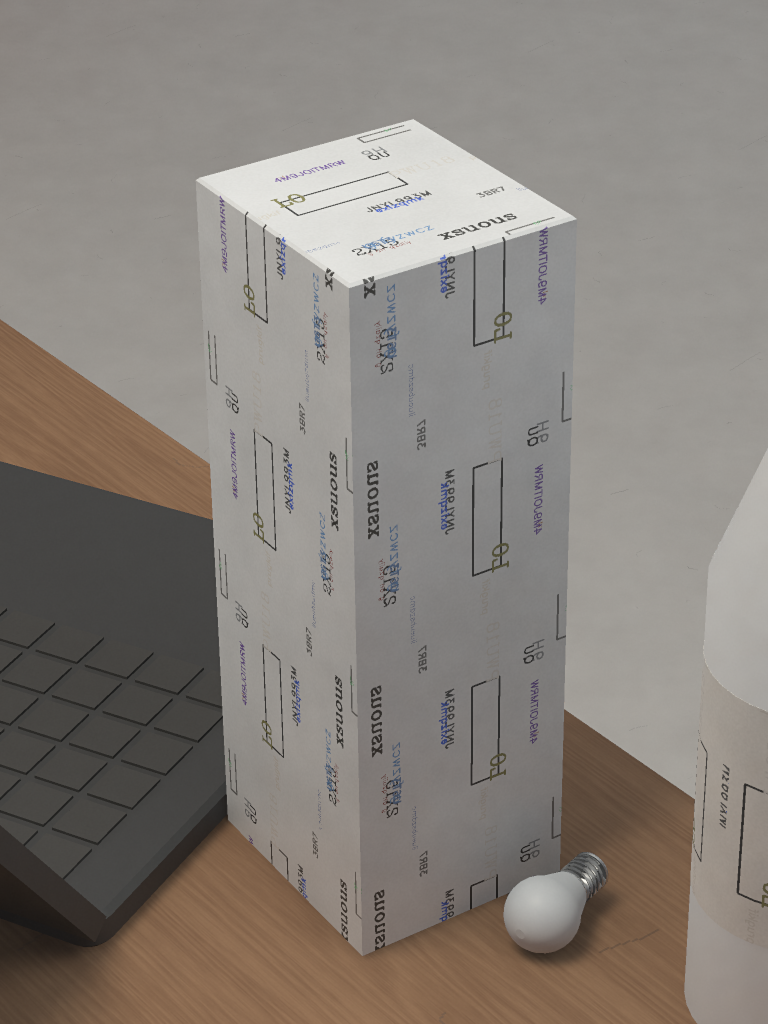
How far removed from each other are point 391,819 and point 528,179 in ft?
6.939

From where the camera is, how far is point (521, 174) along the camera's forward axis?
286.8cm

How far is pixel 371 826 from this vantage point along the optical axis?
0.787 m

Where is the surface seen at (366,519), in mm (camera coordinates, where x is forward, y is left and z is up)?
(735, 5, -2)

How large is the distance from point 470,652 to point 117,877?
0.423 ft

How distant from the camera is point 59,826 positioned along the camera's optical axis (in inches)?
33.12

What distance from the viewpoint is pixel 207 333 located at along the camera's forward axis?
2.538ft

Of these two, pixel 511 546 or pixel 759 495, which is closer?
pixel 759 495

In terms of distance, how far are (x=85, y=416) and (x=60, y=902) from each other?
1.081ft

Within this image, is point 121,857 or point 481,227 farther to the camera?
point 121,857

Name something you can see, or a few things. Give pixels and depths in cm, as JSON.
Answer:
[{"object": "bulb", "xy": [553, 904], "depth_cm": 79.7}]

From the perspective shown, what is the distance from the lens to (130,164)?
9.514ft

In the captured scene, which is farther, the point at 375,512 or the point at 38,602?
the point at 38,602

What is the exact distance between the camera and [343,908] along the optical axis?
2.656 ft

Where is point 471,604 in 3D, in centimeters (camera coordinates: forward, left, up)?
(77.0, -2.4, -2.5)

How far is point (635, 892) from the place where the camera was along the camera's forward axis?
0.832m

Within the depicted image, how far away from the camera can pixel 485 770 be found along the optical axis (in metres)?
0.802

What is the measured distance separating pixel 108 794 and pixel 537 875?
13.1 centimetres
